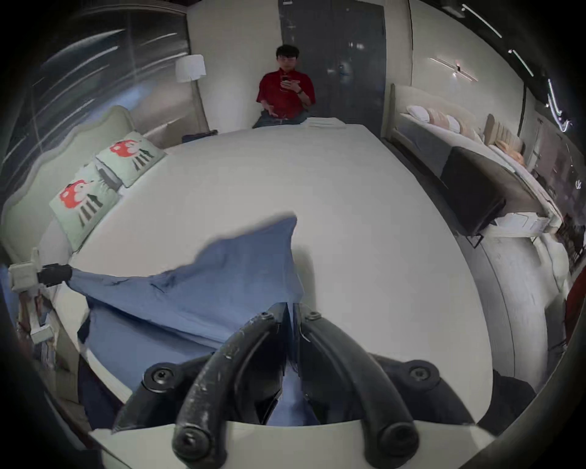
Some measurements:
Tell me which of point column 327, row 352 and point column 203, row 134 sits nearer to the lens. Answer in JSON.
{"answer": "point column 327, row 352"}
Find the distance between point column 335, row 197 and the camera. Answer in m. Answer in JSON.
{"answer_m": 0.447}
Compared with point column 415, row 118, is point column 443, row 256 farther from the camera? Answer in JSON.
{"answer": false}
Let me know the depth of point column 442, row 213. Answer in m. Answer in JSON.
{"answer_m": 1.077}
